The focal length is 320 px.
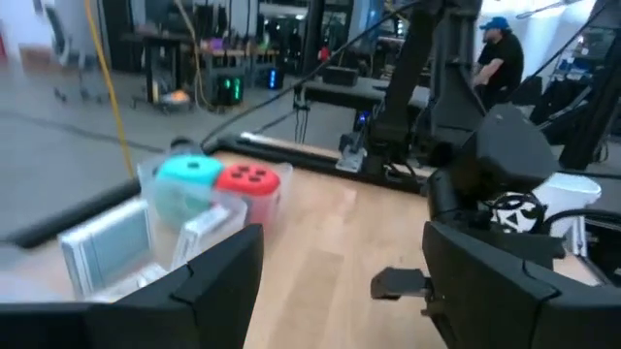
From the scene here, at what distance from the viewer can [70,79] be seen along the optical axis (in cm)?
443.1

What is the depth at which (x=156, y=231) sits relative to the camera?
396 mm

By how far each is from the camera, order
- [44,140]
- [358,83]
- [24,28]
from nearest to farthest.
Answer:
[358,83]
[44,140]
[24,28]

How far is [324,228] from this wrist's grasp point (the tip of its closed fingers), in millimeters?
392

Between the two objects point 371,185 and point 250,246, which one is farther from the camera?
point 371,185

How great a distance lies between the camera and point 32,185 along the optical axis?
6.802ft

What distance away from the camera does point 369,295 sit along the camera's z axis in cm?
37.4

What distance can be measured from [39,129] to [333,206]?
3.621 meters

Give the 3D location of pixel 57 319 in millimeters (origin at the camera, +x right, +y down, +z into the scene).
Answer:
(-29, 16, 35)

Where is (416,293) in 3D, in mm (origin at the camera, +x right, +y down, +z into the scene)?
(87, 97, 263)

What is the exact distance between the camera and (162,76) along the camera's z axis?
4154 mm

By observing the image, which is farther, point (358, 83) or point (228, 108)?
point (228, 108)

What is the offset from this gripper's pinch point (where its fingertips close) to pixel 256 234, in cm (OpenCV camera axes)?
(-2.7, -0.2, -1.3)

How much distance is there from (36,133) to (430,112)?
373.1 centimetres

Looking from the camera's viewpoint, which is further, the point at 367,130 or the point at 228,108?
the point at 228,108

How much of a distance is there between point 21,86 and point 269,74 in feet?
10.909

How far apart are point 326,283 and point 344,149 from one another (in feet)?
1.523

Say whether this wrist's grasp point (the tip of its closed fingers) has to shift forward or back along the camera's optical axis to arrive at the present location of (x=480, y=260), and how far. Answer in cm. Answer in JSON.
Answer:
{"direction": "back", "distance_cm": 3.5}

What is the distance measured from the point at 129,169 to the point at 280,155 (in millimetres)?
2251

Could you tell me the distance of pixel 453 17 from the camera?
1.244ft

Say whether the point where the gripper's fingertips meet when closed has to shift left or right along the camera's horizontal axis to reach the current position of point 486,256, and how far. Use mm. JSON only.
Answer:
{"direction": "right", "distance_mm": 33}

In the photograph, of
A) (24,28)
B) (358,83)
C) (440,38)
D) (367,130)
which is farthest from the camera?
(24,28)

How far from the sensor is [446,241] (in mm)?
90

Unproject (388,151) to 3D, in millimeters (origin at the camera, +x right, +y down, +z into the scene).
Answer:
(164, -58, 685)

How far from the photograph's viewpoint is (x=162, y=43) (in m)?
3.963

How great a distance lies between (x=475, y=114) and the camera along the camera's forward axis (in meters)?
0.336

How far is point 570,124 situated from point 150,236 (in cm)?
73.2
